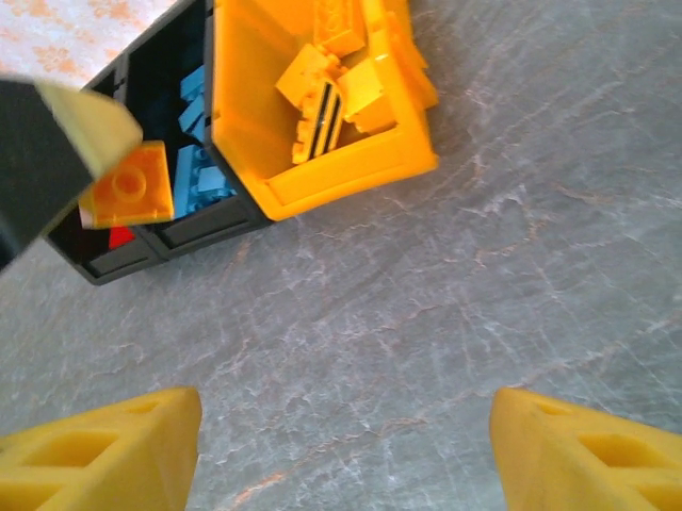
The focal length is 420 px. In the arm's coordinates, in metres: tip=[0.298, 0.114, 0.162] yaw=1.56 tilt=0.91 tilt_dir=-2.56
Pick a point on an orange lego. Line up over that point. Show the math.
Orange lego: pixel (133, 196)
Where the gripper would land: (515, 381)
Gap right in the image ≈ -0.114 m
Gap up in the image ≈ 0.079 m
Image right, in the arm's axes = (cos(yaw), sin(yaw)) = (cos(1.56), sin(1.56)) = (0.011, 1.000)
Image up, in the arm's axes = (-sin(yaw), cos(yaw)) = (-1.000, 0.011)
Move = gap right × image right + gap up × image up = -0.114 × (0.011, 1.000) + 0.079 × (-1.000, 0.011) = (-0.080, -0.113) m
Target = tip + move = (0.298, 0.114) + (-0.080, -0.113) = (0.218, 0.001) m
Length of the move = √((-0.080)² + (-0.113)²) = 0.138 m
Lined up to begin with (within 0.02 m)? 0.138 ≥ 0.02, so no
